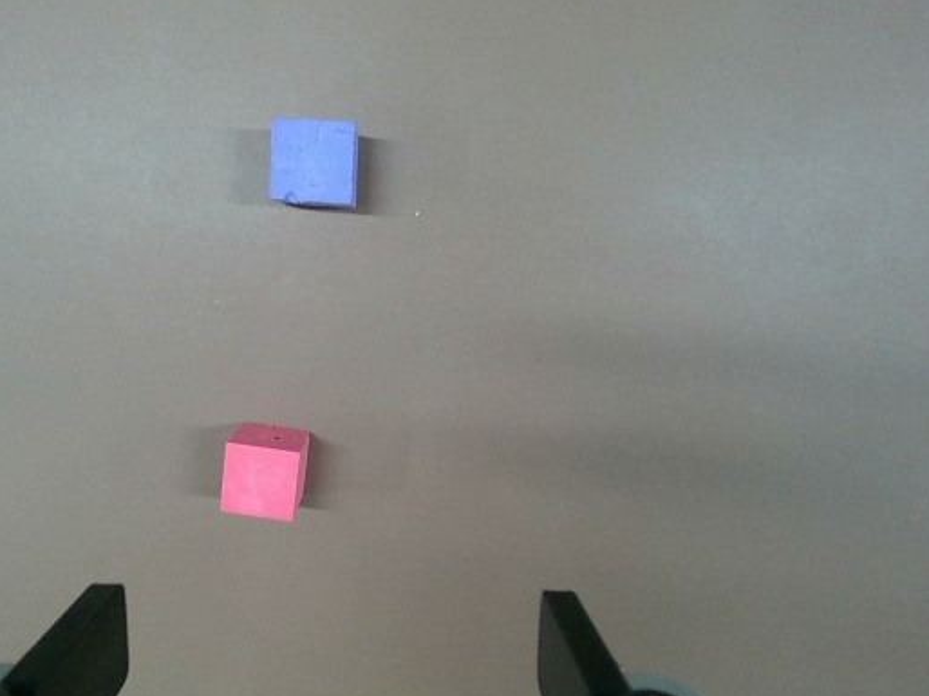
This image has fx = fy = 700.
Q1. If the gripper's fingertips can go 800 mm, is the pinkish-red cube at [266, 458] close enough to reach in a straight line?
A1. yes

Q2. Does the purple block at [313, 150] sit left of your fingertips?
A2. yes

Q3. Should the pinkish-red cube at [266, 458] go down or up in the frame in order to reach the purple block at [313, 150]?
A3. up

